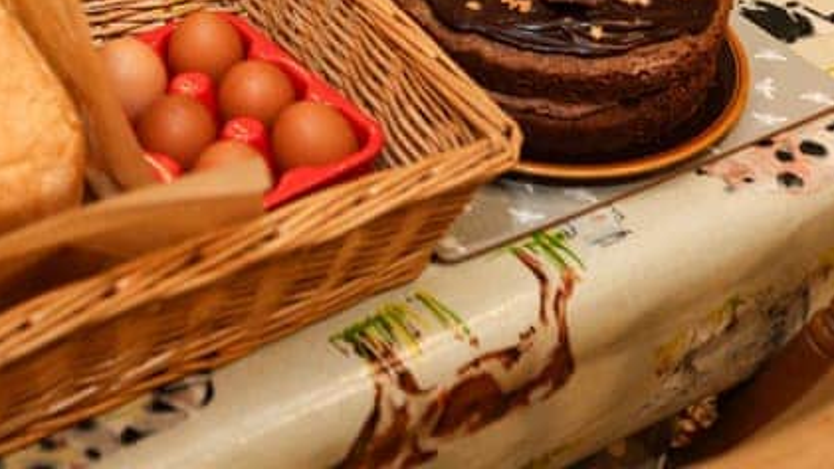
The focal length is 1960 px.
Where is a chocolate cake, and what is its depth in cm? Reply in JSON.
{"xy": [571, 8], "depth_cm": 97.8}
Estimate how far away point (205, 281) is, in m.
0.838
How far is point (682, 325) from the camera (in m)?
0.990
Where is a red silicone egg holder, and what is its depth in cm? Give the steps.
Pixel: (304, 90)
Edge pixels: (151, 28), (367, 171)
Size in the image = sqrt((367 - 151)^2 + (171 - 28)^2) = 259 px
Physical size ≈ 12.5 cm
Distance from the camera = focal length * physical size / size in the image = 1960 * 12.5 / 259 = 94.6 cm
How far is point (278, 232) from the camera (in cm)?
85.3
